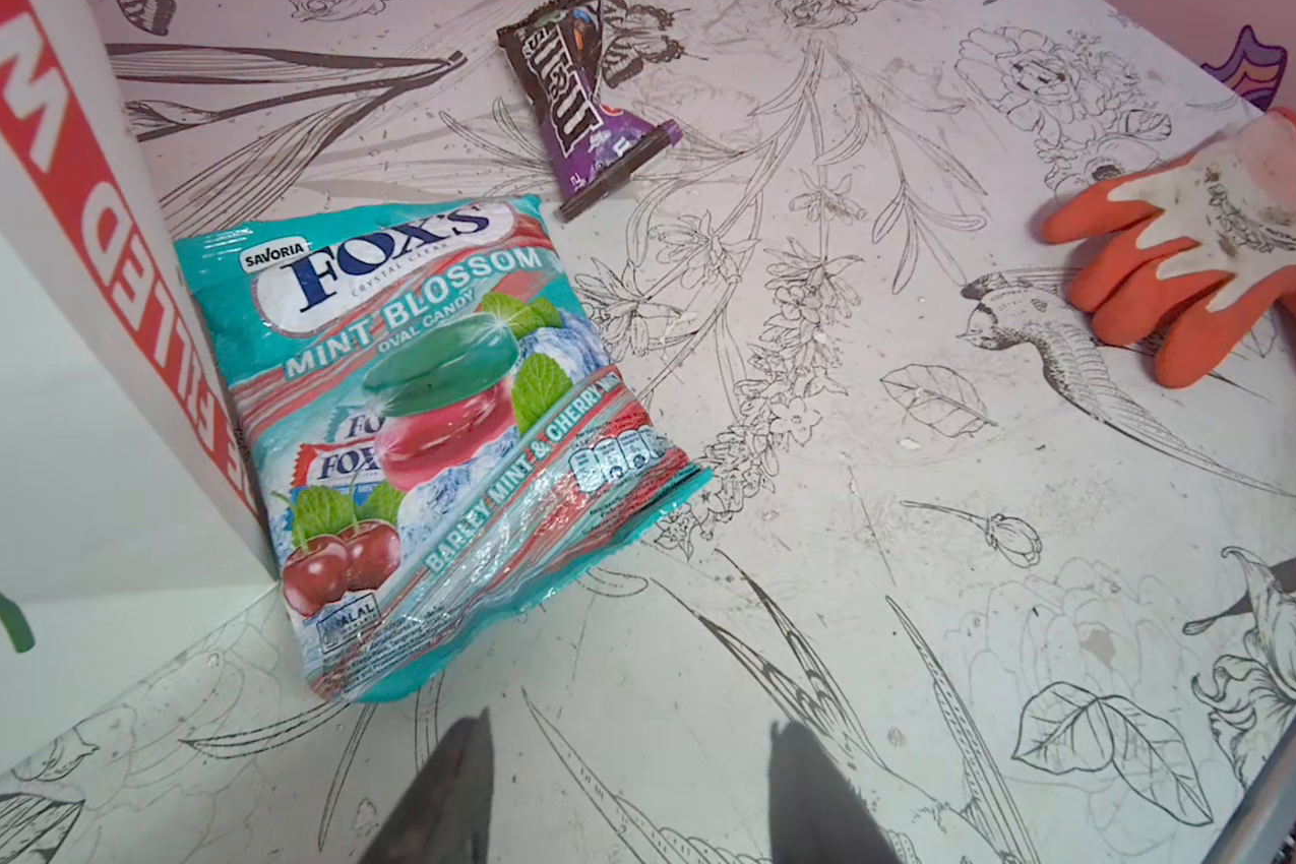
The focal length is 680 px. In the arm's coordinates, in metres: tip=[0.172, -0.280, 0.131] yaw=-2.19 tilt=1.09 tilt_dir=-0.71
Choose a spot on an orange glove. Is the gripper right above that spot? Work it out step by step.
Orange glove: at (1225, 225)
Spot straight below the gripper: (560, 823)
Gap right in the picture ≈ 0.327 m
Gap up in the picture ≈ 0.247 m
Picture right, in the arm's axes = (cos(yaw), sin(yaw)) = (cos(-2.19), sin(-2.19)) = (-0.580, -0.814)
Picture up, in the arm's axes = (-sin(yaw), cos(yaw)) = (0.814, -0.580)
Move = gap right × picture right + gap up × picture up = 0.327 × (-0.580, -0.814) + 0.247 × (0.814, -0.580) = (0.011, -0.409) m
Goal = tip + move = (0.172, -0.280) + (0.011, -0.409) = (0.183, -0.689) m
Distance to move = √(0.011² + (-0.409)²) = 0.409 m
Lined up (within 0.02 m)? 0.409 ≥ 0.02, so no
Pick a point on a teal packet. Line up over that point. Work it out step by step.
Teal packet: at (466, 457)
Spot straight below the gripper: (560, 823)
Gap right in the picture ≈ -0.037 m
Gap up in the picture ≈ 0.085 m
Picture right, in the arm's axes = (cos(yaw), sin(yaw)) = (cos(-2.19), sin(-2.19)) = (-0.580, -0.814)
Picture up, in the arm's axes = (-sin(yaw), cos(yaw)) = (0.814, -0.580)
Move = gap right × picture right + gap up × picture up = -0.037 × (-0.580, -0.814) + 0.085 × (0.814, -0.580) = (0.091, -0.019) m
Goal = tip + move = (0.172, -0.280) + (0.091, -0.019) = (0.263, -0.299) m
Distance to move = √(0.091² + (-0.019)²) = 0.093 m
Lined up already (within 0.02 m)? 0.093 ≥ 0.02, so no
